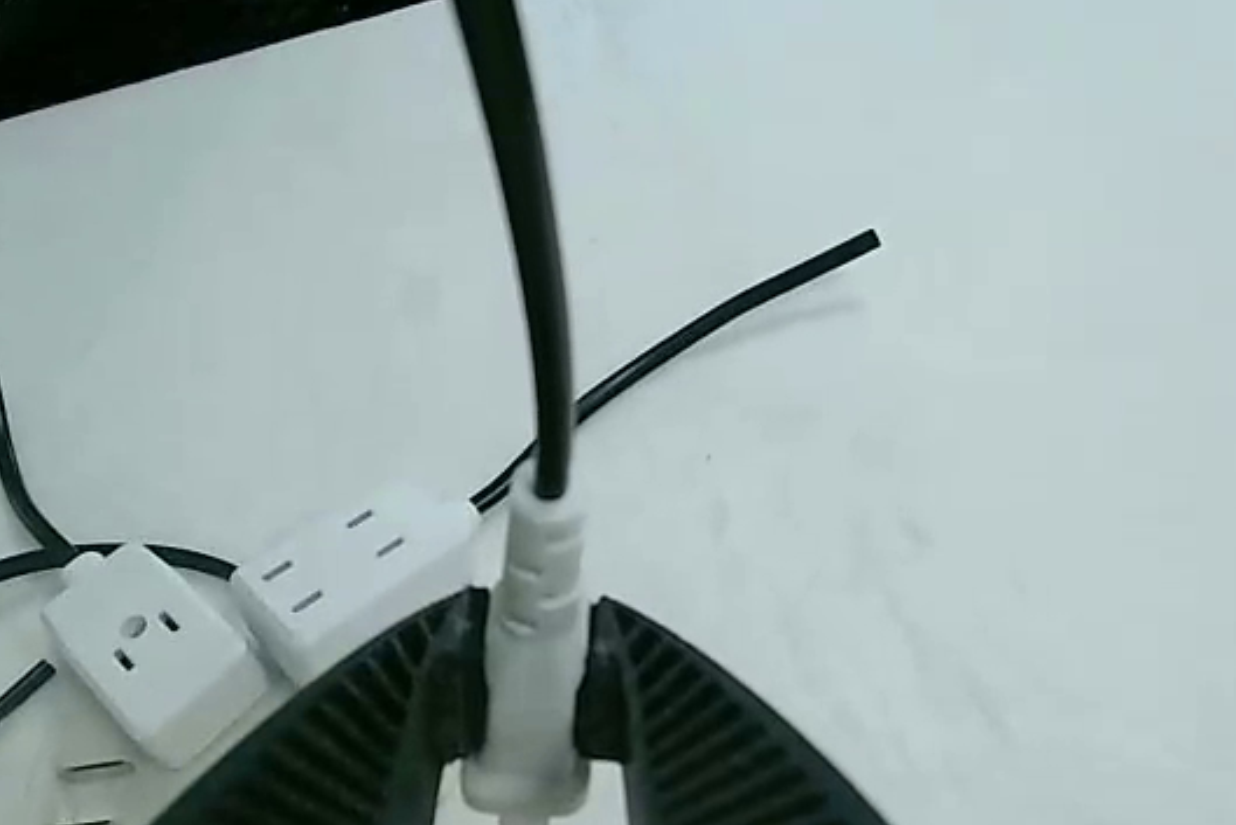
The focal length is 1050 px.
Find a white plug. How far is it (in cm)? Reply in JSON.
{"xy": [356, 571], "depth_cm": 24.1}
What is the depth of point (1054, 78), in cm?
34.3
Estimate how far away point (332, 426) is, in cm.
29.9
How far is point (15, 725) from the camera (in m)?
0.254
